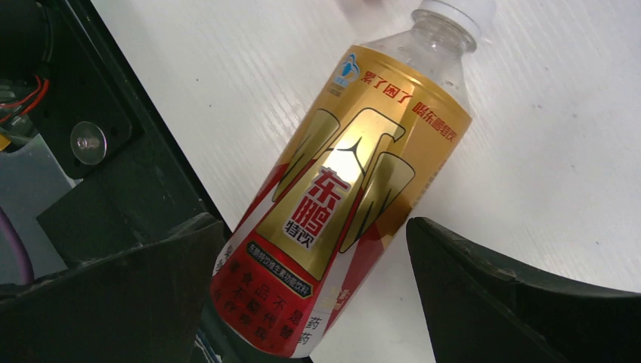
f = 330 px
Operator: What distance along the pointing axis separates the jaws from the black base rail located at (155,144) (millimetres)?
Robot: Only counting the approach direction, the black base rail located at (155,144) is forward of the fingertip plane by 81 millimetres.
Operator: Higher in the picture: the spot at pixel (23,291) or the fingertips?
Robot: The fingertips are higher in the picture.
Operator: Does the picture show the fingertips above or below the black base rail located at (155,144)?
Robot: In the picture, the fingertips are below the black base rail located at (155,144).
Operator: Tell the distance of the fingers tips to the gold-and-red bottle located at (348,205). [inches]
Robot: The straight-line distance between the gripper tips and the gold-and-red bottle located at (348,205) is 0.9 inches.
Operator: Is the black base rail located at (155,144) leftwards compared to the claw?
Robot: yes
